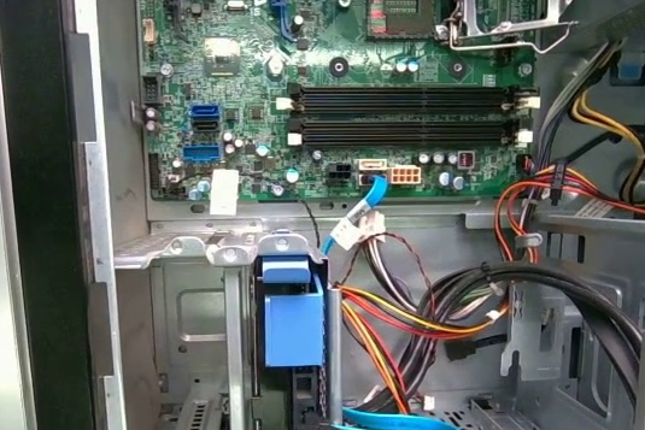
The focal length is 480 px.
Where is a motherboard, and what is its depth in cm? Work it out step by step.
Pixel: (314, 82)
Endpoints: (142, 84), (531, 84)
Size in the image = 531 - 142 = 389 px
Physical size ~ 24.2 cm
Depth = focal length * physical size / size in the image = 480 * 24.2 / 389 = 29.9 cm
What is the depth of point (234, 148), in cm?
29.5
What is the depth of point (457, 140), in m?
0.30
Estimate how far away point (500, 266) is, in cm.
27.3
